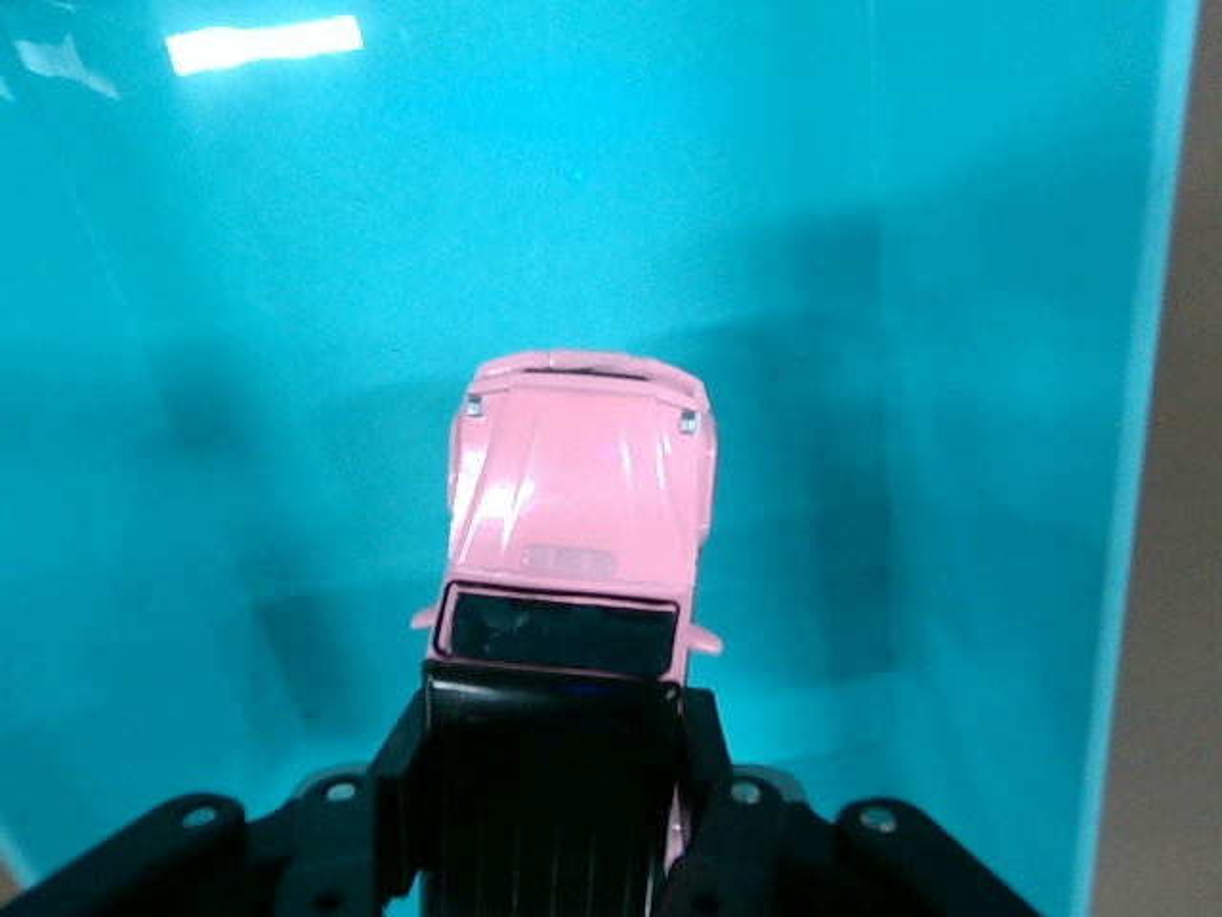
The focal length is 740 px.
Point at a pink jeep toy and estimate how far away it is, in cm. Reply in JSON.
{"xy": [583, 449], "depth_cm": 13.8}
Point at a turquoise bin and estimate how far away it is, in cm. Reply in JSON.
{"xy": [884, 214], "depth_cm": 20.1}
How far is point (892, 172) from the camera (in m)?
0.193
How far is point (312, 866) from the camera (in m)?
0.093
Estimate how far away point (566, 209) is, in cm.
20.3
